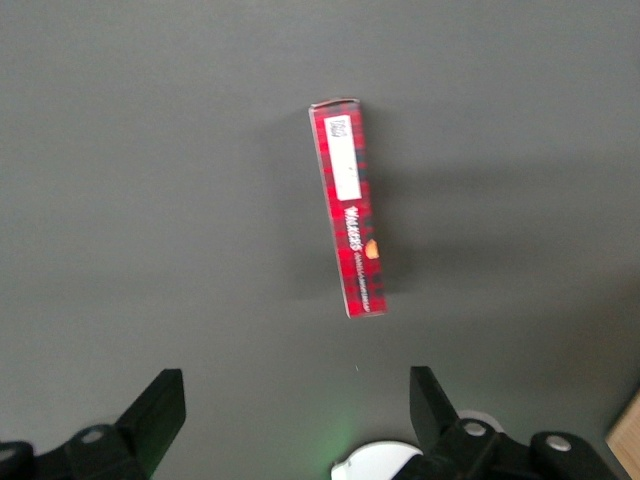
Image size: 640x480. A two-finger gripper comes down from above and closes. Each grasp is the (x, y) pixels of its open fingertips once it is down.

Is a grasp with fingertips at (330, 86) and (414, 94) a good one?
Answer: No

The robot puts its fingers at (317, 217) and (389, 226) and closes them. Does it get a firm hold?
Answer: Yes

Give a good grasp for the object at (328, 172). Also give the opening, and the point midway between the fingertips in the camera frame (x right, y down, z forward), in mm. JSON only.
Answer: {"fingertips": [[321, 216], [381, 207]], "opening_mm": 62, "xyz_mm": [29, -34, 397]}

